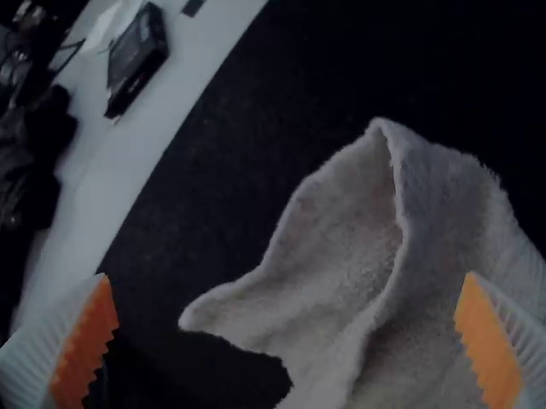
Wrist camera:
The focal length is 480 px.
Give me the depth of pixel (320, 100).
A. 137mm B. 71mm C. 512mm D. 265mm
D

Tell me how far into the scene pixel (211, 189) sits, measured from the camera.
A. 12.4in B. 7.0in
A

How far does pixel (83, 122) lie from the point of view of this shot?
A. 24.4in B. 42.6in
A

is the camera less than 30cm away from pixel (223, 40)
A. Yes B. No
B

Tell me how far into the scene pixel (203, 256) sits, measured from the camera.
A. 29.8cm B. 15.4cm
A

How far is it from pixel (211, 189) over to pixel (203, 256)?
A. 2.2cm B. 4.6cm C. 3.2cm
B

